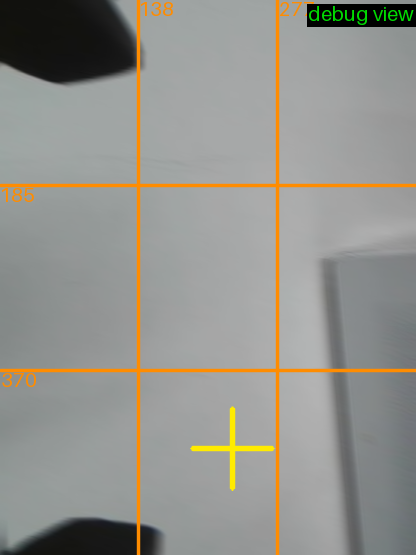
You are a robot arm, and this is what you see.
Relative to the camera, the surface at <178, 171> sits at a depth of 44 centimetres.
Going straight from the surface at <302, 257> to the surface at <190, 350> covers 15 centimetres.
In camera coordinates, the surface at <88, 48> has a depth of 11 centimetres.
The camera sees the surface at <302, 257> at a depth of 52 centimetres.
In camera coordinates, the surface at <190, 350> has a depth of 44 centimetres.
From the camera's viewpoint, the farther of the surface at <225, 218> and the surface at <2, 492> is the surface at <225, 218>.
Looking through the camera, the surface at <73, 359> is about 38 centimetres away.
